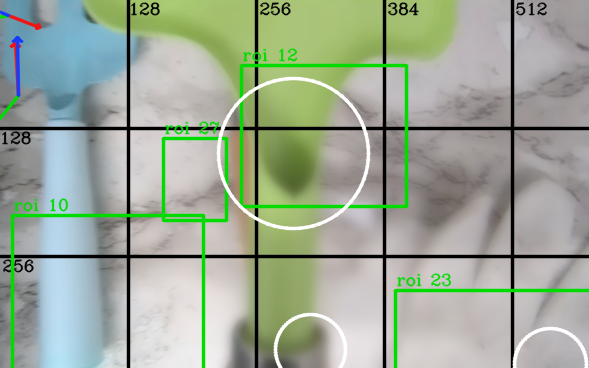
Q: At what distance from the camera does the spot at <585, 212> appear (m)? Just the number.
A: 0.188
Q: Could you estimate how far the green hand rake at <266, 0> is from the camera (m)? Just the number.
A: 0.073
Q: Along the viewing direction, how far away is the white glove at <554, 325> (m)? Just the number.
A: 0.179
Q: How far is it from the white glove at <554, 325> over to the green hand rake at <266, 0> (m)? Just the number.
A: 0.180
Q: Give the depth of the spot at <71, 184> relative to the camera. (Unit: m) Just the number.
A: 0.163
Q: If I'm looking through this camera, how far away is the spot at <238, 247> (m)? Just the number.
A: 0.182
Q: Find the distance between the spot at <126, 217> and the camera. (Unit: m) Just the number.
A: 0.180
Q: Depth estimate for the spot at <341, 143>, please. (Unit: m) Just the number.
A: 0.187
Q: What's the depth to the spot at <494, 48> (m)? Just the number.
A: 0.192
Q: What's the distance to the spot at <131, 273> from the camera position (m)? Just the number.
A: 0.179
